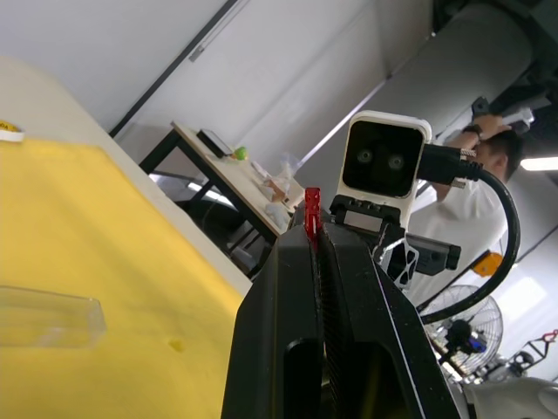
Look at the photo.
sensor-to-red fuse seen at 311,212 distance (cm) ... 9.3
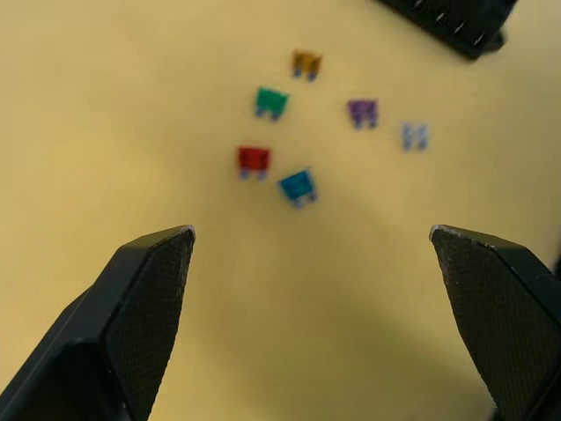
sensor-to-fuses seen at 272,100 distance (cm) ... 20.3
